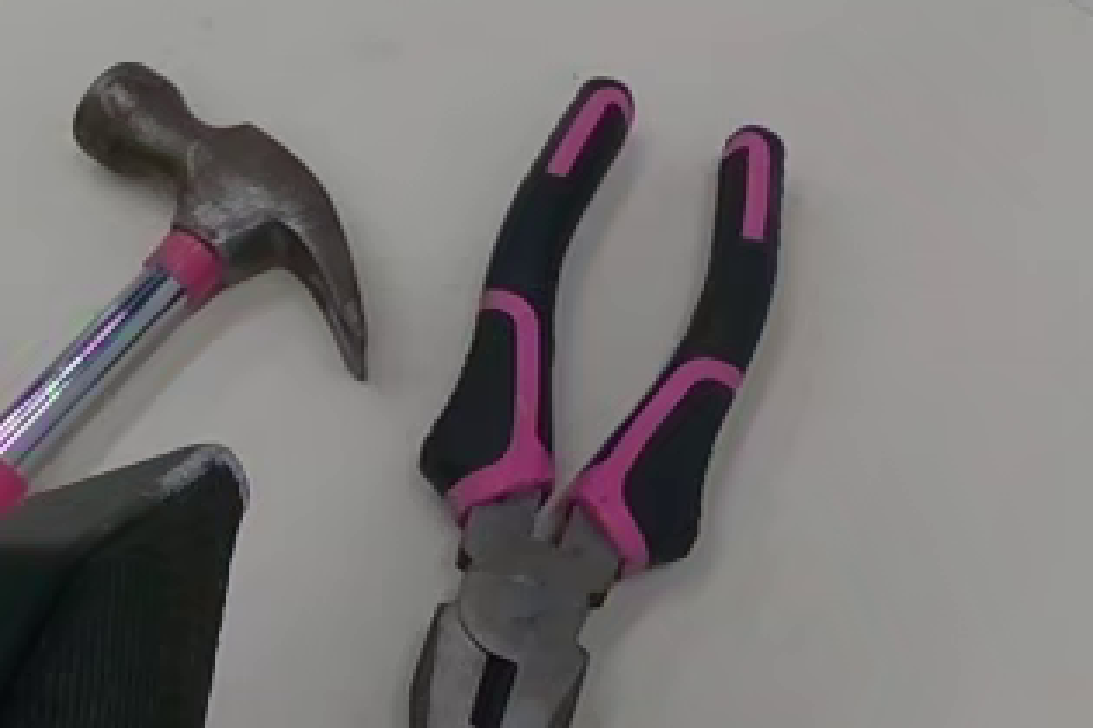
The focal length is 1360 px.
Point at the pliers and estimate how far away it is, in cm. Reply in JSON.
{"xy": [501, 674], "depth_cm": 20.7}
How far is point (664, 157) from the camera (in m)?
0.27
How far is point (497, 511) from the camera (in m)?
0.22
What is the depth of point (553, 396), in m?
0.24
